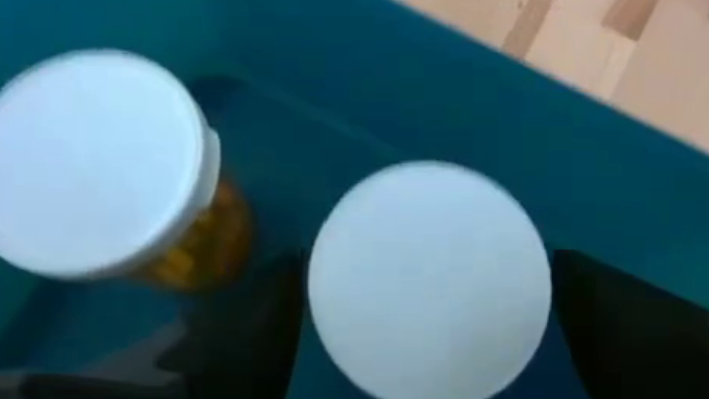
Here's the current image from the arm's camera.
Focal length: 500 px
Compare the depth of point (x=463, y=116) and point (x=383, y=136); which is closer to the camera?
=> point (x=463, y=116)
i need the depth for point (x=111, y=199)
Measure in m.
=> ~0.100 m
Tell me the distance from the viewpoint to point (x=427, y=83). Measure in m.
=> ~0.133 m
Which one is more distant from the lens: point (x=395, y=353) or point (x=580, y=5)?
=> point (x=580, y=5)
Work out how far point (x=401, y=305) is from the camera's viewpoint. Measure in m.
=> ~0.093 m
